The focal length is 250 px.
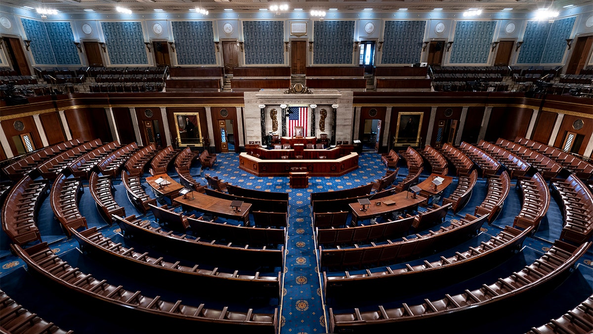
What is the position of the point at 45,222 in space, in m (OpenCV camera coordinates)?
(-7.55, 1.67, 7.46)

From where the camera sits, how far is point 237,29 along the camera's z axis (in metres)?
17.1

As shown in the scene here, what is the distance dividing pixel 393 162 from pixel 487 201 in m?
5.08

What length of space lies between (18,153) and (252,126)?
1158 cm

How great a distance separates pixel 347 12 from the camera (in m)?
16.8

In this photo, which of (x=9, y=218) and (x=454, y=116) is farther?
(x=454, y=116)

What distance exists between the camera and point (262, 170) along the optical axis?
1198cm

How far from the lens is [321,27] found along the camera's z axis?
17.2 meters

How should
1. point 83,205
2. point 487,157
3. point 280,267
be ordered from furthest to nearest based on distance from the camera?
1. point 487,157
2. point 83,205
3. point 280,267

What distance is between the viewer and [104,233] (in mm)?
7059

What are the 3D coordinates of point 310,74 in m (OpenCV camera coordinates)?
(0.90, -6.12, 16.41)

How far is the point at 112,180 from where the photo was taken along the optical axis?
1066 centimetres

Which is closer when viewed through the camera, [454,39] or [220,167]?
[220,167]

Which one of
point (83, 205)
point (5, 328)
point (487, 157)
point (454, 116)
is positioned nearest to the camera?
point (5, 328)

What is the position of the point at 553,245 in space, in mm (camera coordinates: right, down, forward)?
(5838, 1787, 5637)

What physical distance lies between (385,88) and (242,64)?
997cm

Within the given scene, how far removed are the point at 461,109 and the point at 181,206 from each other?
52.9 feet

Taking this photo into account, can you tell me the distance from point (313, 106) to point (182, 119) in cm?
824

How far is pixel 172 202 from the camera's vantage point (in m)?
8.39

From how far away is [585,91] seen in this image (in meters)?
11.7

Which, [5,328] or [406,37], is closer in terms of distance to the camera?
[5,328]

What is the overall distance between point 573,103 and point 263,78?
1591 centimetres

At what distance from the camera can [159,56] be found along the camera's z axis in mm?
17672
